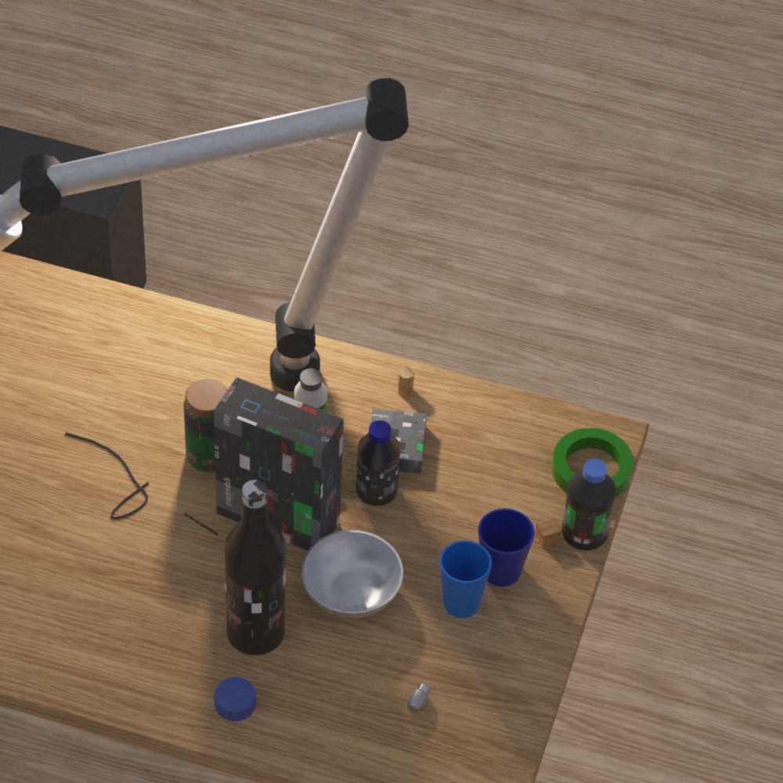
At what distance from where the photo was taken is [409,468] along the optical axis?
11.063 feet

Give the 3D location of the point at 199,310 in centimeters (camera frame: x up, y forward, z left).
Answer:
(11.7, 355.3, 27.7)

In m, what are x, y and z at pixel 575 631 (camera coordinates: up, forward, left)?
(-0.313, 3.222, -0.241)

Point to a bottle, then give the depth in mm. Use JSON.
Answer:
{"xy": [255, 577], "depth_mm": 3047}

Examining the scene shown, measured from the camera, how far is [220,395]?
3.282m

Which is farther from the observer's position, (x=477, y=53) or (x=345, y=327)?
(x=477, y=53)

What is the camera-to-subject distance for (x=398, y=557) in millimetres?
3234

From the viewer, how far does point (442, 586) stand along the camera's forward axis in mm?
3210

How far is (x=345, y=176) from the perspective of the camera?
10.407 feet

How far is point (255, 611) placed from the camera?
3103 millimetres

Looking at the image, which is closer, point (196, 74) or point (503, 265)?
point (503, 265)

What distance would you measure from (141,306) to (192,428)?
1.058ft

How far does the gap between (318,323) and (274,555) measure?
1605mm

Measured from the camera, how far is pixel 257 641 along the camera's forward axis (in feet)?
10.355

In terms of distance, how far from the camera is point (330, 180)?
15.910ft

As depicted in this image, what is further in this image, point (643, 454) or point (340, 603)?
point (643, 454)

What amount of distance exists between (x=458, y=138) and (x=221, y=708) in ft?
6.811

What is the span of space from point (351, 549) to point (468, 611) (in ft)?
0.590
